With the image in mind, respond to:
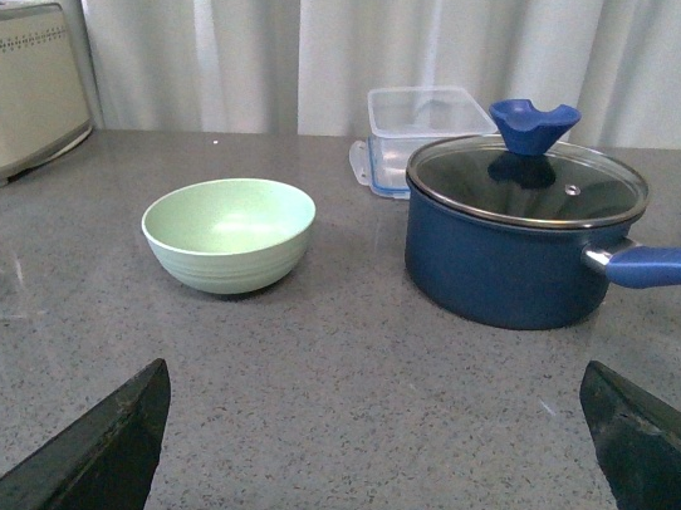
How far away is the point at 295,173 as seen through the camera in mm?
616

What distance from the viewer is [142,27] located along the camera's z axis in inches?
27.11

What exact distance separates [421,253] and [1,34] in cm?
51.7

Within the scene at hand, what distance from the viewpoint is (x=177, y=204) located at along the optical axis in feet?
1.346

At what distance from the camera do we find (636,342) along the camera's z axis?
345 mm

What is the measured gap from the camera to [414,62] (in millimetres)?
693

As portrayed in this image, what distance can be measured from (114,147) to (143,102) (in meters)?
0.091

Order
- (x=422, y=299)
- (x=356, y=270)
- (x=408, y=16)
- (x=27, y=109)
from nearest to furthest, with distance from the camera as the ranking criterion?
1. (x=422, y=299)
2. (x=356, y=270)
3. (x=27, y=109)
4. (x=408, y=16)

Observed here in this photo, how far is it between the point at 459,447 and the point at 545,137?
8.26 inches

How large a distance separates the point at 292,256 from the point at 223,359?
93mm

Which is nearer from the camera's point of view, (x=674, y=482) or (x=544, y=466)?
(x=674, y=482)

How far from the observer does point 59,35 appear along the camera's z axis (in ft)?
2.121

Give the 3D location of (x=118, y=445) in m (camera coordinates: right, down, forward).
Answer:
(-0.035, 0.030, 0.077)

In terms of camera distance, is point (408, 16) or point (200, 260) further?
point (408, 16)

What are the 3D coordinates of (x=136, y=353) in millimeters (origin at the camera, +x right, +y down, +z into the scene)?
(-135, 65, 325)

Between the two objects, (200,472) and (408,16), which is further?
(408,16)

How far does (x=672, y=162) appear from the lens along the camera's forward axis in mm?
660

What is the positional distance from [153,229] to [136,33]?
17.66 inches

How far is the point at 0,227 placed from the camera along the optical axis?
1.590ft

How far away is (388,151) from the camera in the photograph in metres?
0.532

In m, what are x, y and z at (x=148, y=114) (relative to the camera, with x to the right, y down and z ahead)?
(-0.293, -0.214, 0.755)

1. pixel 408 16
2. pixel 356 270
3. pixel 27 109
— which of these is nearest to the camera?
pixel 356 270

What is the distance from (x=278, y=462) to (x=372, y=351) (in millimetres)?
104
